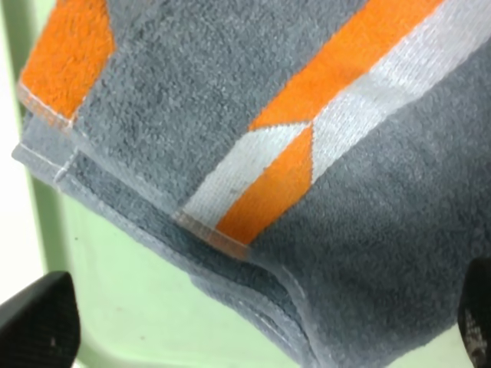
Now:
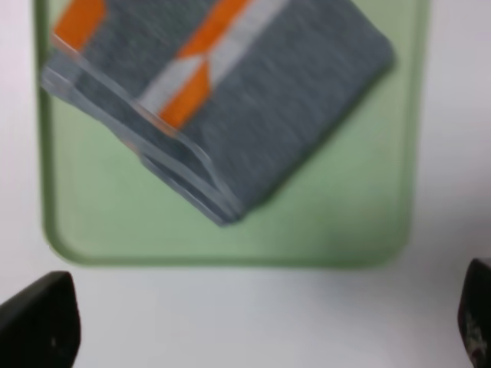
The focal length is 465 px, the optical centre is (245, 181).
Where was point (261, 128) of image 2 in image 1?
[403, 262]
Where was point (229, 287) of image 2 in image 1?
out of view
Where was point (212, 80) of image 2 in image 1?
[319, 166]
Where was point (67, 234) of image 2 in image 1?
[91, 324]
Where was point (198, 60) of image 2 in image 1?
[295, 131]
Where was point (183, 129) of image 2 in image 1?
[260, 242]
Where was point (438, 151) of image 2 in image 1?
out of view
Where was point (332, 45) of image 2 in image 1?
out of view
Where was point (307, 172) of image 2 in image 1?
hidden
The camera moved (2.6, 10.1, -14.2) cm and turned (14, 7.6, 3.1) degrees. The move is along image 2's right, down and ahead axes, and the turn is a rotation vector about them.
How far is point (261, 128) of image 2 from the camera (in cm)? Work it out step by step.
Same point in image 1: (403, 262)
Lens distortion: small
With the camera's turn undone = (403, 262) rotated by (-14, -7.6, -3.1) degrees = (353, 374)
Parallax in y = 374 - 128 = 246 px
Pixels from centre = 374 - 181 = 193 px
Depth = (focal length × move down - pixels from centre × move ahead) / parallax = (465 × 10.1 - 193 × (-14.2)) / 246 = (4696.5 - (-2740.6)) / 246 = 7437.1 / 246 = 30.2 cm
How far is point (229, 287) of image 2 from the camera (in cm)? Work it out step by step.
Same point in image 1: out of view, so can't triangulate
Depth ≈ 36.6 cm
